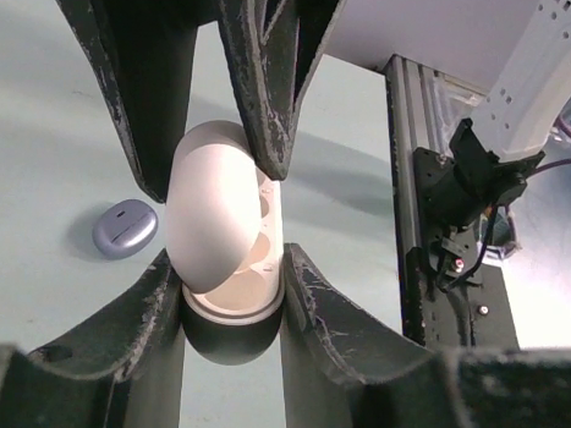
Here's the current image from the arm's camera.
Point x=342, y=78 lies at roughly 773 mm from the camera.
A string stretched from point x=209, y=396 to point x=208, y=87 would measure 381 mm.
The camera sees point x=208, y=87 at a depth of 656 mm.
The distance from the camera to point x=209, y=396 is 439 mm.
The range from the camera to point x=1, y=153 is 490 mm.
